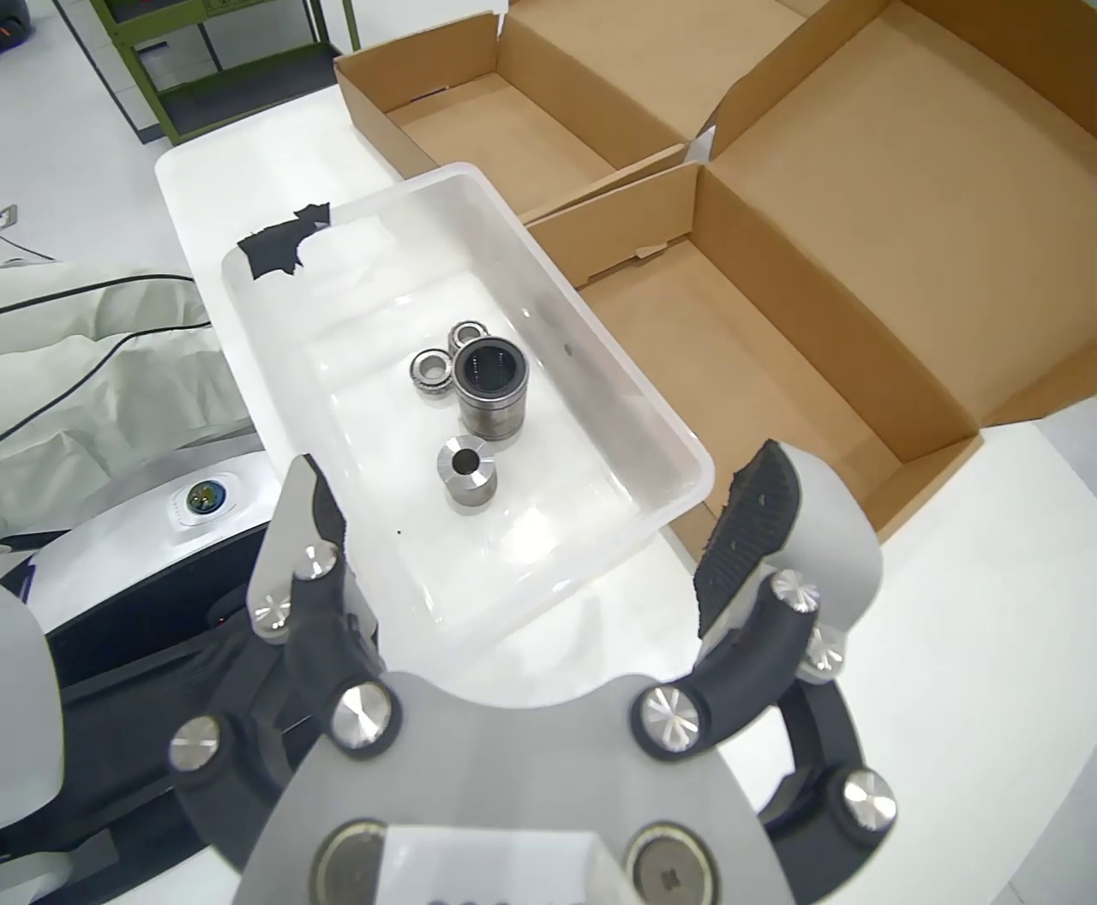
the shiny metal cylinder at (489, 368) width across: 46 mm.
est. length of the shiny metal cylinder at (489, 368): 75 mm.
